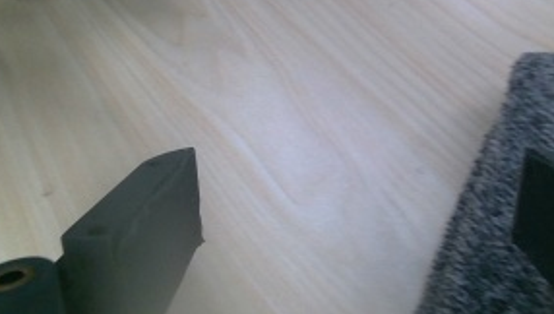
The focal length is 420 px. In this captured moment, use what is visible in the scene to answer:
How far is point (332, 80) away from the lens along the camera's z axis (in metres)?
0.20

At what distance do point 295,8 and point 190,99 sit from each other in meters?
0.08

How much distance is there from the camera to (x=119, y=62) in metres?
0.23

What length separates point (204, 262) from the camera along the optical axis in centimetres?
16.7

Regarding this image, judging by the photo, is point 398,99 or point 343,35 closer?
point 398,99

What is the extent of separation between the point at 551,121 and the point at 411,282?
3.28 inches

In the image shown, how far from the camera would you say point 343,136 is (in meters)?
0.18

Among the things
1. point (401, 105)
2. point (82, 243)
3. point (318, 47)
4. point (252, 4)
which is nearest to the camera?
point (82, 243)

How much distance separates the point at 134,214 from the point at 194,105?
0.14 m

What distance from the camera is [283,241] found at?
165mm

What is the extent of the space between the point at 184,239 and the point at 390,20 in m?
0.17

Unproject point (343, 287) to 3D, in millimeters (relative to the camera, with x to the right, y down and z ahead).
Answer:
(25, 47, 152)

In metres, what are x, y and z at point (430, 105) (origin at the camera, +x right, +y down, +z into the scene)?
(0.069, -0.023, 0.182)

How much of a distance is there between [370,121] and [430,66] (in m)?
0.04

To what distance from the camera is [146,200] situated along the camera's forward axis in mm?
78

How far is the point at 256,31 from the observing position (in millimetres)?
222

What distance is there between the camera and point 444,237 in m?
0.15

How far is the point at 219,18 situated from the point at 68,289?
190mm

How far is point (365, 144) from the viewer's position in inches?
7.04

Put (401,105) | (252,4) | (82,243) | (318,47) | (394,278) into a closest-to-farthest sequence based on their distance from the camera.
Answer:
(82,243)
(394,278)
(401,105)
(318,47)
(252,4)

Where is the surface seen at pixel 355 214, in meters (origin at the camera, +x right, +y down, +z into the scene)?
(0.031, 0.023, 0.165)

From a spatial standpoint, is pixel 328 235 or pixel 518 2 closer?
pixel 328 235
